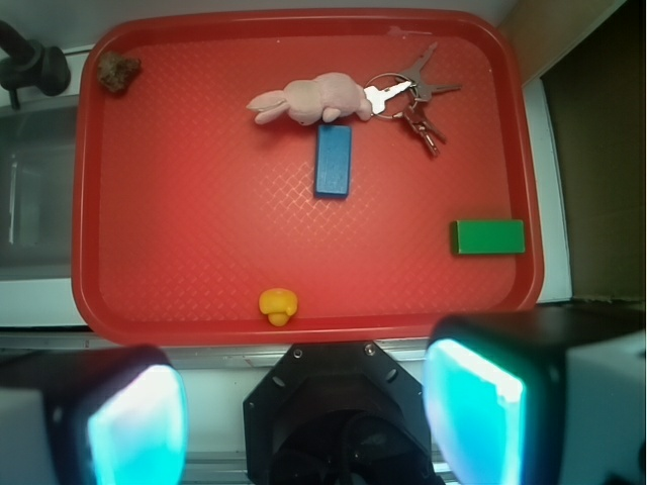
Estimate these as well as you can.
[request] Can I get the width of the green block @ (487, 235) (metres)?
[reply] 0.031 m
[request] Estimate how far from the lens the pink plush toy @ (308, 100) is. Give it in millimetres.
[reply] 267 mm
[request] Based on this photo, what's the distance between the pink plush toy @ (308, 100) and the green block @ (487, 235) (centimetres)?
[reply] 19.0 cm
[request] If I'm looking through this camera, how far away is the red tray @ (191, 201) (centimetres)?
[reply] 29.7 cm
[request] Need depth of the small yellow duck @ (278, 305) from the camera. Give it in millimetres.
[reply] 274 mm
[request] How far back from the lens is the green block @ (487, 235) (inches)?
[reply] 11.2 in
